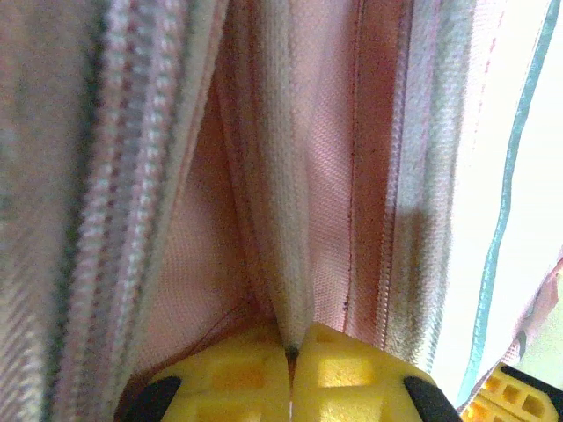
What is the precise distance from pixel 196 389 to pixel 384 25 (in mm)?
80

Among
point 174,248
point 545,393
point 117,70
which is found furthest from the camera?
point 545,393

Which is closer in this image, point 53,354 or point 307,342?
point 53,354

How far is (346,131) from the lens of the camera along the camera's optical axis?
82 mm

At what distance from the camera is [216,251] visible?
0.075 metres

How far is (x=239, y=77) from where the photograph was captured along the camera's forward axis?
60 mm

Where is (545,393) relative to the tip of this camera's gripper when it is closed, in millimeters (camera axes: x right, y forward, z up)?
(155, 109, -72)

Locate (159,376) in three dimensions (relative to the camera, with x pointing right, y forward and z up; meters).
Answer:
(-0.023, 0.065, -0.031)

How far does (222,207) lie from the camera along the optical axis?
74 mm

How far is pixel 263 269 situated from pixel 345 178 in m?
0.030

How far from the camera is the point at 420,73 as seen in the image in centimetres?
7.3

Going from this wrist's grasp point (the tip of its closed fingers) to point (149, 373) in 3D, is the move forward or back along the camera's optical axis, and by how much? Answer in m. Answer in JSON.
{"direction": "back", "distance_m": 0.025}

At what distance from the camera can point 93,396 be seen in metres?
0.058

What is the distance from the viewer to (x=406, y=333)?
9.1cm

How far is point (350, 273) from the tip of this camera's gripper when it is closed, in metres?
0.025

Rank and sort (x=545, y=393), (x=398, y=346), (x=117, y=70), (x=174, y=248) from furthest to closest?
(x=545, y=393) → (x=398, y=346) → (x=174, y=248) → (x=117, y=70)

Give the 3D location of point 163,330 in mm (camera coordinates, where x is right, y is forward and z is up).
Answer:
(-23, 69, -23)

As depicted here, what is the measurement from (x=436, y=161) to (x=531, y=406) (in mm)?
207

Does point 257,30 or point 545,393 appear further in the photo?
point 545,393

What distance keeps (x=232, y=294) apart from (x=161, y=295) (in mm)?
17

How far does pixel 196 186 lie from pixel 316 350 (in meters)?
0.042

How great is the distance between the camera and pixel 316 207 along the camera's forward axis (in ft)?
0.271

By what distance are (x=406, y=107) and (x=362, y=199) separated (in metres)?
0.024

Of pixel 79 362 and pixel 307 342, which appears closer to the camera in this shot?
pixel 79 362

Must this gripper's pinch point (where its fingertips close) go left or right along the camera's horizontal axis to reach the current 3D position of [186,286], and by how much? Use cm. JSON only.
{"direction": "left", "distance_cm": 2.0}

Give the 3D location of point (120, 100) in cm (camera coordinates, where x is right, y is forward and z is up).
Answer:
(-2.3, 4.9, 1.6)

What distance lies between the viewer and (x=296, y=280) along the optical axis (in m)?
0.071
